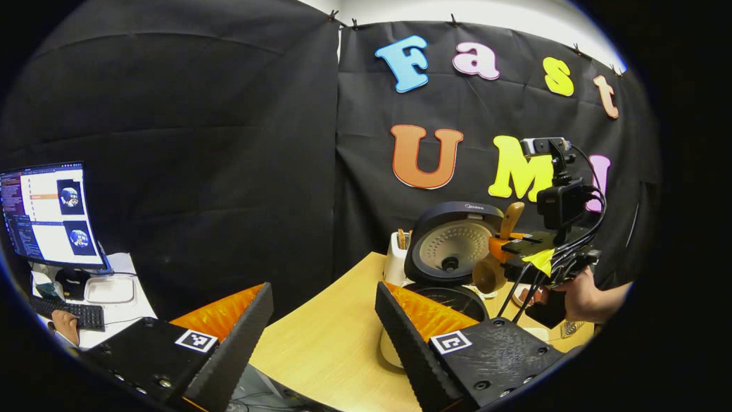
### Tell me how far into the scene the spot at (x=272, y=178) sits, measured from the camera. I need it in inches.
around 30.7 inches

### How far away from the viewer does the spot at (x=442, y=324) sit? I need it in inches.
around 3.7 inches

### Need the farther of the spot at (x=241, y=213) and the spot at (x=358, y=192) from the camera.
the spot at (x=358, y=192)

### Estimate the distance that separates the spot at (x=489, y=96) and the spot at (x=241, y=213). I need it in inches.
around 44.5 inches

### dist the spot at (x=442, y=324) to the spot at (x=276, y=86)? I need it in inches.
around 35.3 inches

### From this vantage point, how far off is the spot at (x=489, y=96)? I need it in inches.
around 29.6 inches

